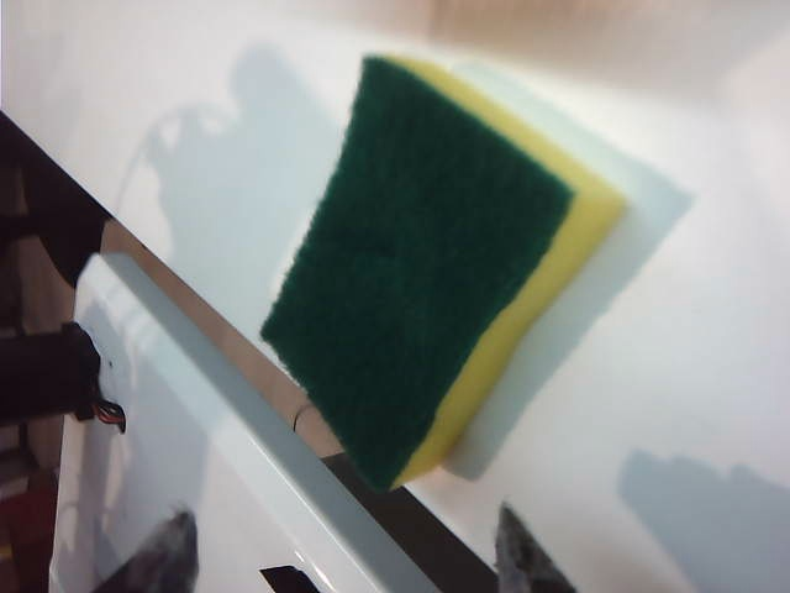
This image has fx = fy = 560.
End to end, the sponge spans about 10.0 cm.
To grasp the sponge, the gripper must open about 6.9 cm.
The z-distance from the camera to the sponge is 13.2 cm.
